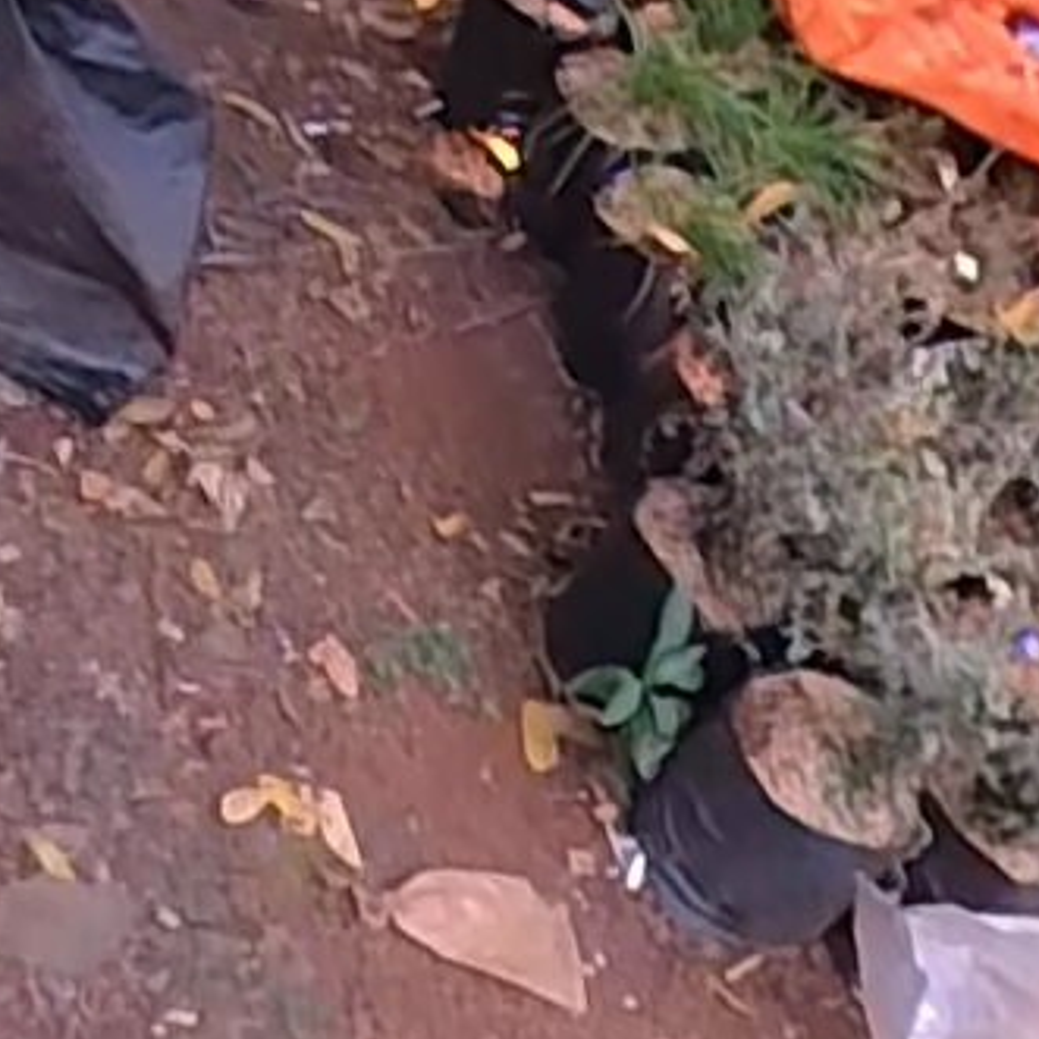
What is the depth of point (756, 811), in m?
1.150
